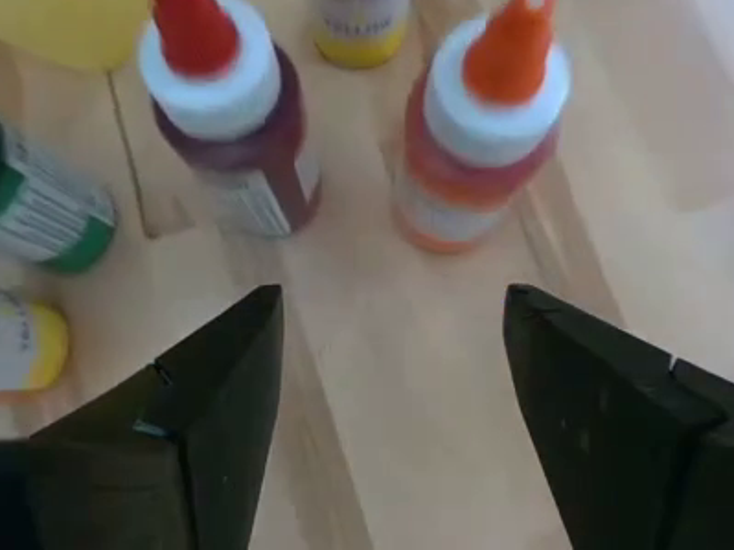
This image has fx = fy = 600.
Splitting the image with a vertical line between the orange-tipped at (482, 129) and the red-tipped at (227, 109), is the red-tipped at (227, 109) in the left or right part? left
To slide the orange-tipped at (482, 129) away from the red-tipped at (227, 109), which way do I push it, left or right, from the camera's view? right
